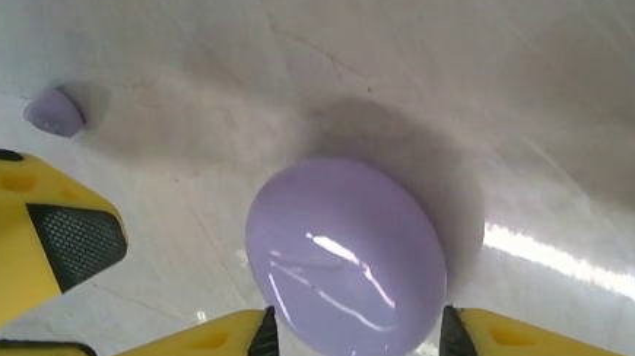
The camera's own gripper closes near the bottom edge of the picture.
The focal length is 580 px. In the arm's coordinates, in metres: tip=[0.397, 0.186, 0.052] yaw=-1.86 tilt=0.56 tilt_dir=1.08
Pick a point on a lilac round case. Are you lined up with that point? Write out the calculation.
Lilac round case: pixel (345, 251)
Going straight down, the gripper lands at: (427, 259)
Gap right in the image: about -0.016 m
Gap up in the image: about 0.000 m
Image right, in the arm's axes = (cos(yaw), sin(yaw)) = (cos(-1.86), sin(-1.86)) = (-0.285, -0.958)
Image up, in the arm's axes = (-sin(yaw), cos(yaw)) = (0.958, -0.285)
Move = gap right * image right + gap up * image up = -0.016 * (-0.285, -0.958) + 0.000 * (0.958, -0.285) = (0.005, 0.015) m
New position = tip + move = (0.397, 0.186) + (0.005, 0.015) = (0.402, 0.201) m
Length of the move = sqrt(0.005^2 + 0.015^2) = 0.016 m
Lined up (within 0.02 m)? 0.016 < 0.02, so yes
